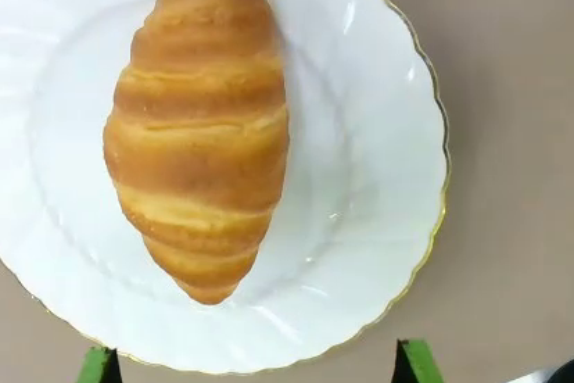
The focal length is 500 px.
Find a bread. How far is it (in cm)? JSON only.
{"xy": [198, 120], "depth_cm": 15.7}
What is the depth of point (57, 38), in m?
0.188
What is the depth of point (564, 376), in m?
0.397
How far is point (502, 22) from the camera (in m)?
0.161
